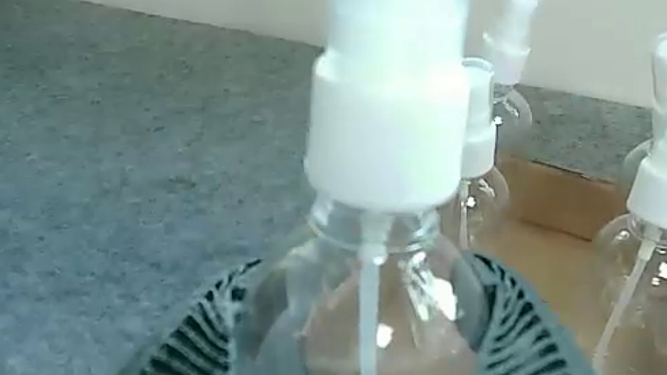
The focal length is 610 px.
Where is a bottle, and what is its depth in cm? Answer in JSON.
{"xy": [363, 325], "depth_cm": 8.5}
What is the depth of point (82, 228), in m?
0.366
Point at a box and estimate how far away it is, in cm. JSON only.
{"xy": [562, 206], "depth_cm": 33.7}
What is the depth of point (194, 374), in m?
0.088
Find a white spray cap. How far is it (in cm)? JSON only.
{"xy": [390, 81], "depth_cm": 7.4}
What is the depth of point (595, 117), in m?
0.437
